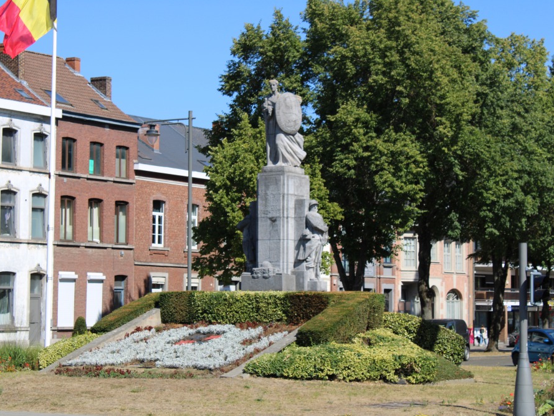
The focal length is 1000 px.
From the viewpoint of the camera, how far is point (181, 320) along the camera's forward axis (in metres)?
25.0

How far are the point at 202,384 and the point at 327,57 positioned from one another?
23.9 meters

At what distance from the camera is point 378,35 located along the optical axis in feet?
126

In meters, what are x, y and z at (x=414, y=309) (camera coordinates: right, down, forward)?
(9.55, 7.04, 69.36)

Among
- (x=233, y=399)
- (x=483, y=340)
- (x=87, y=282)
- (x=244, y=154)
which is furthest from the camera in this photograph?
(x=483, y=340)

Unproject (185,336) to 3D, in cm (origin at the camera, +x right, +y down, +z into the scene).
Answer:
(-213, 299, 2321)

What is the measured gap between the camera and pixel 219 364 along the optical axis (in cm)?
2032

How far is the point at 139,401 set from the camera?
16710 millimetres

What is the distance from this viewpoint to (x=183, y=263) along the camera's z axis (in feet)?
173

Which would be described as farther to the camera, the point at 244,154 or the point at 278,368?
the point at 244,154

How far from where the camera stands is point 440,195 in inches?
1659

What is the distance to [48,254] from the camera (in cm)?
2999

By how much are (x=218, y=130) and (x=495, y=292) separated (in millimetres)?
16018

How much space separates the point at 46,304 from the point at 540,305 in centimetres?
1767

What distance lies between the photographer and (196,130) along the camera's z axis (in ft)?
200

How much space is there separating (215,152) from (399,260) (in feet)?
75.1

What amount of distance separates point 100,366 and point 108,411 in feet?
19.0

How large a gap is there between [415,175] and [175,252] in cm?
1810

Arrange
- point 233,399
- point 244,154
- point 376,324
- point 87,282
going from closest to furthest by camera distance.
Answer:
point 233,399 → point 376,324 → point 244,154 → point 87,282

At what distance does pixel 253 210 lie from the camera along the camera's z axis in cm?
2567

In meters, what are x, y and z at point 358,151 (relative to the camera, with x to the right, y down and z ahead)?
(3.08, -2.14, 37.72)

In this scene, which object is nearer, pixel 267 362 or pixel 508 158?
pixel 267 362

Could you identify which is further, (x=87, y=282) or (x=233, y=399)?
(x=87, y=282)
